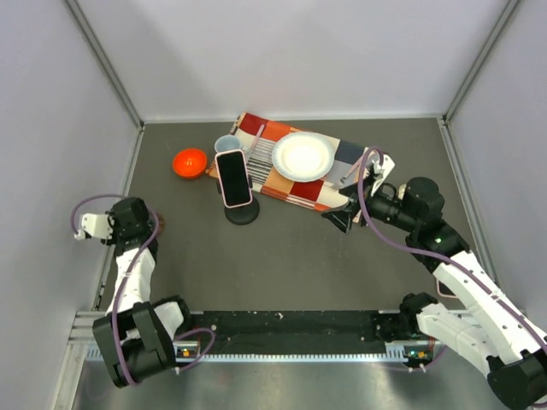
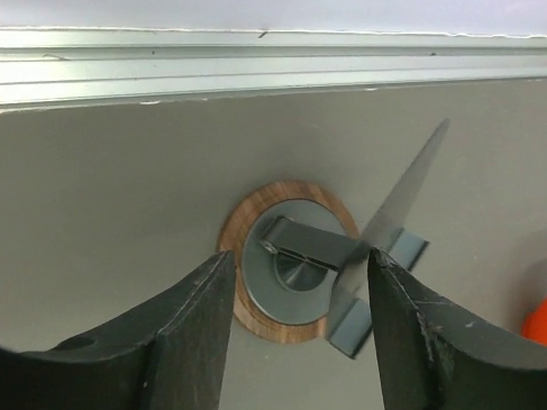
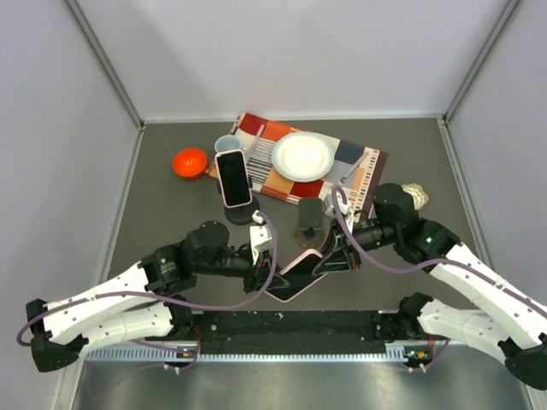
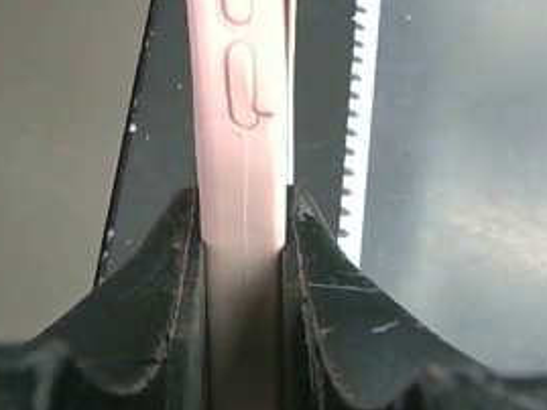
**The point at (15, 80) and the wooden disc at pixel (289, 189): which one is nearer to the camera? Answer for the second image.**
The point at (15, 80).

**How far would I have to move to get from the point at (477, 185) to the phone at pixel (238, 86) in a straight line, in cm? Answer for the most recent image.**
Approximately 36.9cm.

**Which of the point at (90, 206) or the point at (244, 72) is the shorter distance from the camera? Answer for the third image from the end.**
The point at (90, 206).

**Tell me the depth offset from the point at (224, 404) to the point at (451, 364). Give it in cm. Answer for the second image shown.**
Approximately -17.5cm.

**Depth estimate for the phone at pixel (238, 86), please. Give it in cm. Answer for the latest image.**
Approximately 10.2cm.

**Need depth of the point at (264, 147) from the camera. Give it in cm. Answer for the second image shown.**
Approximately 25.8cm.

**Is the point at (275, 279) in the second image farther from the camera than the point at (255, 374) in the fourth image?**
Yes.

